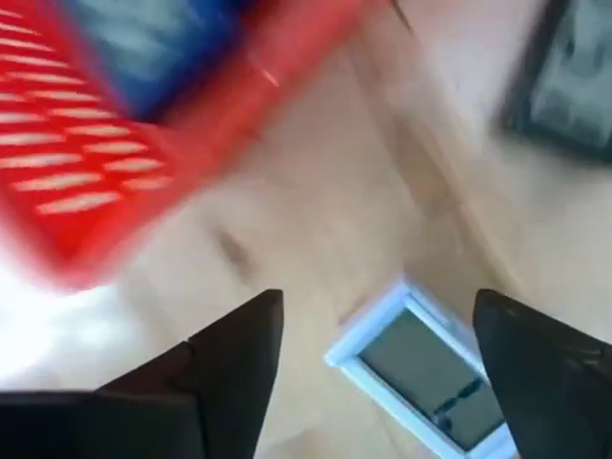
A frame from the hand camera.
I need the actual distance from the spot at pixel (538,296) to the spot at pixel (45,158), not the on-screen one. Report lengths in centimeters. 13.4 centimeters.
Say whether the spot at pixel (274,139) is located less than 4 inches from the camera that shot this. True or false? False.
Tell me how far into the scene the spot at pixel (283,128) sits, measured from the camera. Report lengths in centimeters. 12.7 centimeters.
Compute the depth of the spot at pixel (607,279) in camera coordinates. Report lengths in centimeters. 11.3 centimeters.
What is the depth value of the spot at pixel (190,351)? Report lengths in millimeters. 72 millimeters.
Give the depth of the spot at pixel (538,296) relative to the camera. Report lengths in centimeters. 11.9 centimeters.
